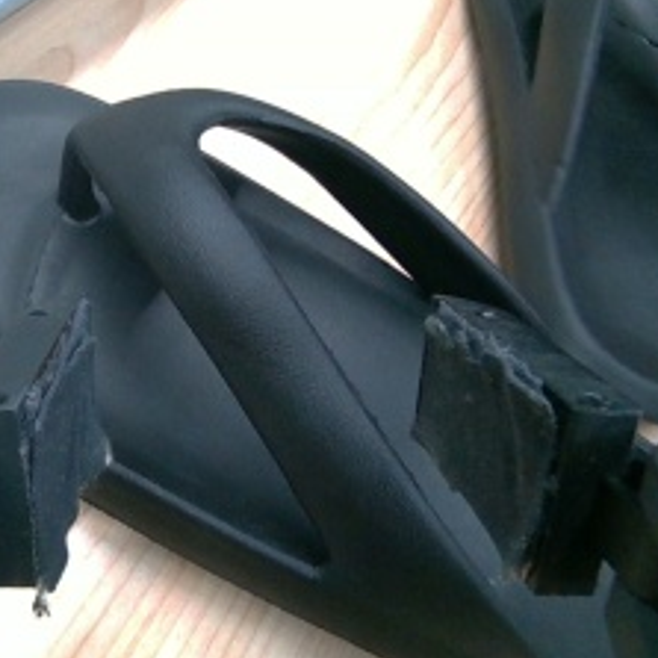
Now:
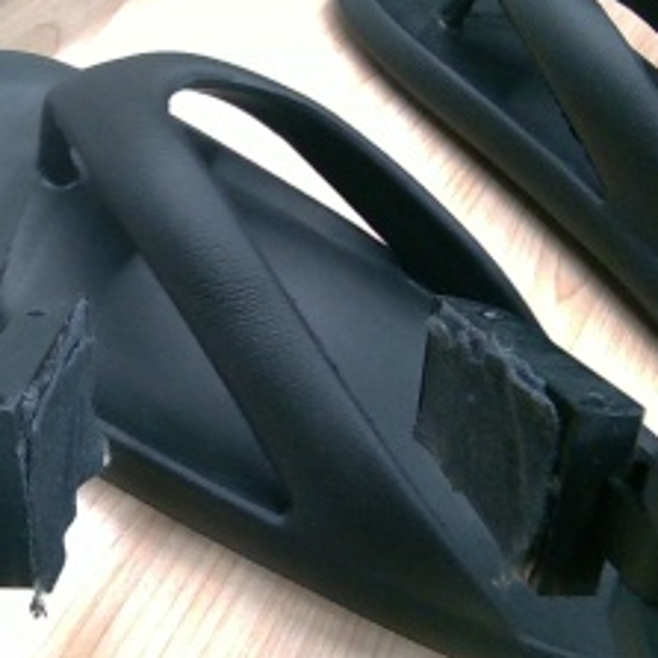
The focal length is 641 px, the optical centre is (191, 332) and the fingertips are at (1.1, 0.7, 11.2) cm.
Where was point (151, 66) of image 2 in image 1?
[181, 104]
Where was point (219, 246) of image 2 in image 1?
[241, 272]
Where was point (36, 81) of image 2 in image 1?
[55, 112]
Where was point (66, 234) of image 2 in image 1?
[89, 273]
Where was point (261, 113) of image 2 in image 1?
[290, 150]
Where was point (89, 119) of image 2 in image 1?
[115, 157]
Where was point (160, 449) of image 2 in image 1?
[179, 493]
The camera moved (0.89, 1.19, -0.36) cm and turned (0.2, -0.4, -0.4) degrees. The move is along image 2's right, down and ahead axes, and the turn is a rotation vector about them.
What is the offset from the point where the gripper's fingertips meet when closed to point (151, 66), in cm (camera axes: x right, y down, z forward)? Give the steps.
In image 1: (181, 104)
Lens distortion: small
Without the rotation = (181, 104) rotated by (-0.2, 0.4, 0.4) degrees = (187, 106)
Shift in y = 106 - 66 = 40 px
Pixels from centre = 106 - 332 = -226 px
Depth = (focal length × move down - pixels from centre × move ahead) / shift = (641 × 1.19 - (-226) × (-0.36)) / 40 = (762.79 - 81.36) / 40 = 681.43 / 40 = 17.0 cm
Right of the camera = (x - centre x) × depth / focal length = (151 - 191) × 17.0 / 641 = -1.1 cm
Down from the camera = (y - centre y) × depth / focal length = (66 - 332) × 17.0 / 641 = -7.1 cm
From the fingertips = (right, down, depth) - fingertips = (-1.1, -7.1, 17.0) - (1.1, 0.7, 11.2) = (-2.2, -7.8, 5.8) cm
Between the fingers? no
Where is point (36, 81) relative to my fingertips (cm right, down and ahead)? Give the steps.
In image 1: (55, 112)
Lens distortion: small
Without the rotation = (55, 112) rotated by (-0.2, 0.4, 0.4) degrees = (61, 114)
Shift in y = 114 - 81 = 33 px
Pixels from centre = 114 - 332 = -218 px
Depth = (focal length × move down - pixels from centre × move ahead) / shift = (641 × 1.19 - (-218) × (-0.36)) / 33 = (762.79 - 78.48) / 33 = 684.31 / 33 = 20.7 cm
Right of the camera = (x - centre x) × depth / focal length = (36 - 191) × 20.7 / 641 = -5.0 cm
Down from the camera = (y - centre y) × depth / focal length = (81 - 332) × 20.7 / 641 = -8.1 cm
From the fingertips = (right, down, depth) - fingertips = (-5.0, -8.1, 20.7) - (1.1, 0.7, 11.2) = (-6.1, -8.8, 9.5) cm
Between the fingers? no
